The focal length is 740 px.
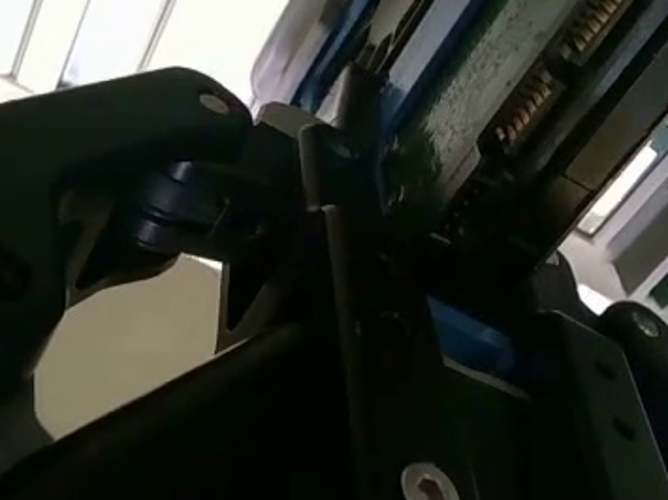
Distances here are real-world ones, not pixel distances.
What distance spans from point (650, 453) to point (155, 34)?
0.715 feet

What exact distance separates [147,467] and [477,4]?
87 millimetres

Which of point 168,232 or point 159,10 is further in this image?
point 159,10

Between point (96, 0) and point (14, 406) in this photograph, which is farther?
point (96, 0)

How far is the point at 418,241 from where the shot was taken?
0.109 metres

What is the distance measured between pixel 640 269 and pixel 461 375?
0.615ft

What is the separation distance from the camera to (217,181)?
0.324 ft

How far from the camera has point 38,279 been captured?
7.0cm

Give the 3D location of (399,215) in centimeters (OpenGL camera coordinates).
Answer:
(1.0, 0.6, -11.6)

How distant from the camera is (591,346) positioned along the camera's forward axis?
0.094 meters

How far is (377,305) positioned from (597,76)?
0.144 feet

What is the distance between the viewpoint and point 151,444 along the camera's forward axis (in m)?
0.066

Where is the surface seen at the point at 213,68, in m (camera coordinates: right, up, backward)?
(-0.042, 0.063, -0.256)

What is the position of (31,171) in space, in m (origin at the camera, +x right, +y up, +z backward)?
(-0.032, 0.008, -0.080)

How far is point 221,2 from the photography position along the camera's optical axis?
9.58 inches

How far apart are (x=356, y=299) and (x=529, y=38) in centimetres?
4.7

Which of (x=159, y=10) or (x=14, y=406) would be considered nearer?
(x=14, y=406)

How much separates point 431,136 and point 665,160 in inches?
5.95

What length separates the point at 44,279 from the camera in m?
0.070

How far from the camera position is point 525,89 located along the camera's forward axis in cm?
10.0

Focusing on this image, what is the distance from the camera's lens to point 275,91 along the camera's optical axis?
0.827ft

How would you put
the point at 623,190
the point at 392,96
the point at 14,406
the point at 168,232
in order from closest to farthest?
1. the point at 14,406
2. the point at 168,232
3. the point at 392,96
4. the point at 623,190

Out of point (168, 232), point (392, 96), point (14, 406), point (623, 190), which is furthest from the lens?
point (623, 190)
